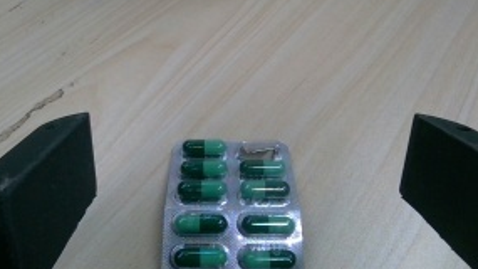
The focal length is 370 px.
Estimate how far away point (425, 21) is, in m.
0.242
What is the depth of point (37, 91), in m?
0.204
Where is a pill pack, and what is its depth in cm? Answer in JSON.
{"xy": [232, 227], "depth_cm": 15.6}
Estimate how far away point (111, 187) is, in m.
0.175
